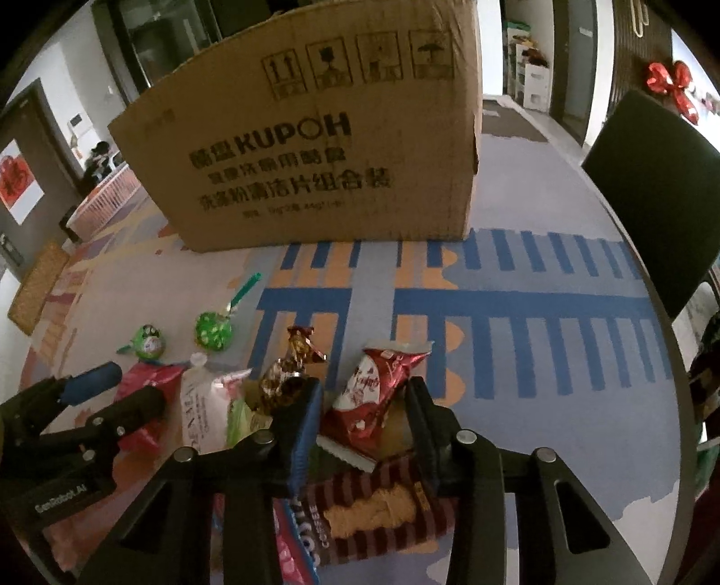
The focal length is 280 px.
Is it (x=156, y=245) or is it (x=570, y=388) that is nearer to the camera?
(x=570, y=388)

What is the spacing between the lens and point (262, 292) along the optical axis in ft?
0.585

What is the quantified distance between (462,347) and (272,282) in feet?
0.417

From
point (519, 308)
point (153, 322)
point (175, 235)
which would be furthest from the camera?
point (175, 235)

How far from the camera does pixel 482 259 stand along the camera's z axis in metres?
0.162

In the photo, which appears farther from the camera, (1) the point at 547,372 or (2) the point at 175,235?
(2) the point at 175,235

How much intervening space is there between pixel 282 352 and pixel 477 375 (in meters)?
0.105

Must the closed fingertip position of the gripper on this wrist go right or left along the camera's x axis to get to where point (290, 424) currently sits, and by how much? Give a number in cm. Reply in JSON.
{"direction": "left", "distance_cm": 2.5}

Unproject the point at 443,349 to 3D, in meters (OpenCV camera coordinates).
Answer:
(0.040, 0.020, 0.136)

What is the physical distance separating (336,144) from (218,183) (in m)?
0.084

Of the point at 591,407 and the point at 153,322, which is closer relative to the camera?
the point at 591,407

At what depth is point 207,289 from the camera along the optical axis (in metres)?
0.191

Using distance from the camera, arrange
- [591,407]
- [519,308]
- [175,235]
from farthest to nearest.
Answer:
[175,235]
[519,308]
[591,407]

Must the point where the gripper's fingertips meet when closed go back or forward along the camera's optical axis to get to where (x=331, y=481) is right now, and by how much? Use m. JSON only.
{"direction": "back", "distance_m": 0.027}

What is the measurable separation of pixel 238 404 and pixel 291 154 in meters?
0.128

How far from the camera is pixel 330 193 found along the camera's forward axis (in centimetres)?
15.1

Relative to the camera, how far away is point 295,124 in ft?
0.365

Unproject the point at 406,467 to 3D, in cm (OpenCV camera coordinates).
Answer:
(1.7, 6.5, 10.0)

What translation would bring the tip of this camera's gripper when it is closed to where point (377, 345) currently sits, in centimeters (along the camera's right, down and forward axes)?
(0.6, -1.8, 1.4)

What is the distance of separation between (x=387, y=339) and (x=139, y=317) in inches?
8.80

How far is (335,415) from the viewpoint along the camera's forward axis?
4.35 inches

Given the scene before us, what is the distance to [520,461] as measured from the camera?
0.066 meters

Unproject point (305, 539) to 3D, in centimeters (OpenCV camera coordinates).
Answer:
(-2.5, 9.9, 8.7)

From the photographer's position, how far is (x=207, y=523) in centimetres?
5.2

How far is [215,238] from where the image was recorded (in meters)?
0.196

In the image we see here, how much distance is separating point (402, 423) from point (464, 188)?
12.4 centimetres

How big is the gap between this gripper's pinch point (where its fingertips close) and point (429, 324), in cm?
4.7
